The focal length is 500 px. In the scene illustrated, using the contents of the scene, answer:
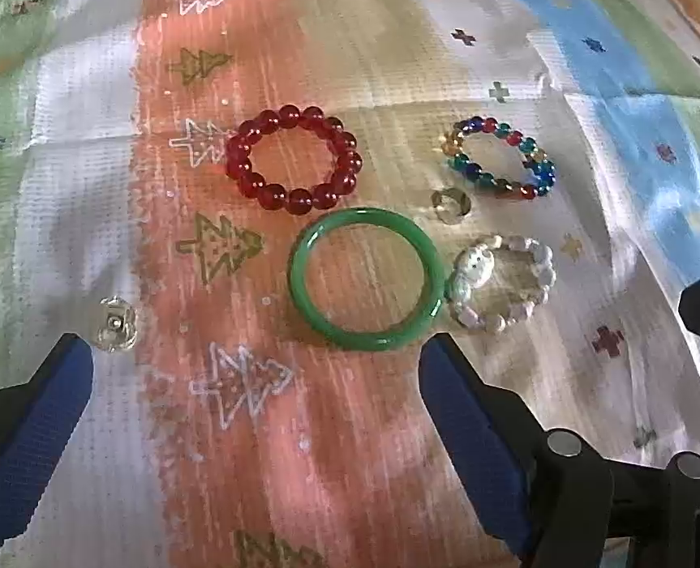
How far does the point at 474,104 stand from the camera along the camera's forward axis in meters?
0.300

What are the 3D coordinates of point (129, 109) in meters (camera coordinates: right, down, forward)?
(-0.128, -0.101, 0.258)

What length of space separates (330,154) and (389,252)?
2.58 inches

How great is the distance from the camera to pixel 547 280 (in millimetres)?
255

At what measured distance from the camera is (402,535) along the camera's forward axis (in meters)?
0.191

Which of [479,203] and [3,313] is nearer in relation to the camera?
[3,313]

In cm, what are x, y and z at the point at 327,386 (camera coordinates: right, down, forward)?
(-0.9, 4.4, 21.2)

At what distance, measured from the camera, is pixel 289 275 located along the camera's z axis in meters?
0.231

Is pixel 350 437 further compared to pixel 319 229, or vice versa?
pixel 319 229

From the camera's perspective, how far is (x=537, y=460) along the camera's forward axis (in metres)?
0.080

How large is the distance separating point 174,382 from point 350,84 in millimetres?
203

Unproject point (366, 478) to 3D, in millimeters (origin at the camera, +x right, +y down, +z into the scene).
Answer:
(9, 82, 199)

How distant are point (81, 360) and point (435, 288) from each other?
0.560 ft

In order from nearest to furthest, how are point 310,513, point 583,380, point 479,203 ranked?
point 310,513, point 583,380, point 479,203

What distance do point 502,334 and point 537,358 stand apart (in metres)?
0.023

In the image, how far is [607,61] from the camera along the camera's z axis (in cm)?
35.6

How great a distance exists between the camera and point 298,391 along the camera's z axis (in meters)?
0.208

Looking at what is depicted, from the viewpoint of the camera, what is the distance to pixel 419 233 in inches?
9.83

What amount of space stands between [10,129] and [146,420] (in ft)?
0.639

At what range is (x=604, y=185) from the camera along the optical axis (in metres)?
0.292

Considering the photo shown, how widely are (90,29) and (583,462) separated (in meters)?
0.365

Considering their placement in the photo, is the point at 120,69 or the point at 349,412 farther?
the point at 120,69

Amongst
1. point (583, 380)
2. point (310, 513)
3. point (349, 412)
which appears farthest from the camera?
point (583, 380)
